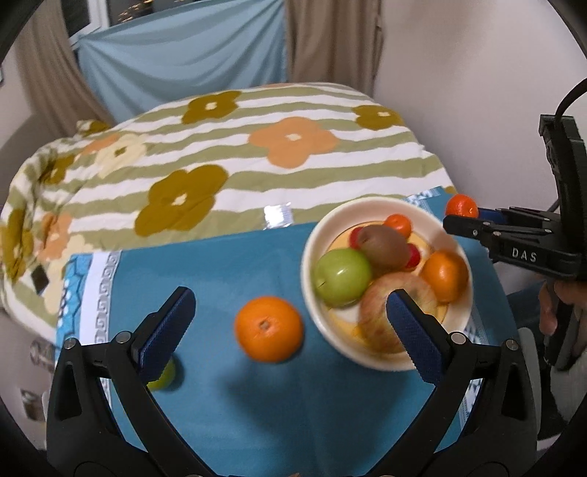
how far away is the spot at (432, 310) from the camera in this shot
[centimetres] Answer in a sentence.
The camera sees the spot at (432, 310) at a depth of 14.9 centimetres.
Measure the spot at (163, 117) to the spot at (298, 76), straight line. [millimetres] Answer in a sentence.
In the real scene, the spot at (163, 117) and the spot at (298, 76) are separated by 772 millimetres, point to point.
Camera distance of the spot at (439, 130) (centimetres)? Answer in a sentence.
The spot at (439, 130) lies at roughly 74.9 centimetres from the camera.
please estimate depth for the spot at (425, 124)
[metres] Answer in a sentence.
The range from the camera to the spot at (425, 124) is 0.824 metres.
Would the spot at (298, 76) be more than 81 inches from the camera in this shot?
no
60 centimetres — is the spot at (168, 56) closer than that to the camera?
no
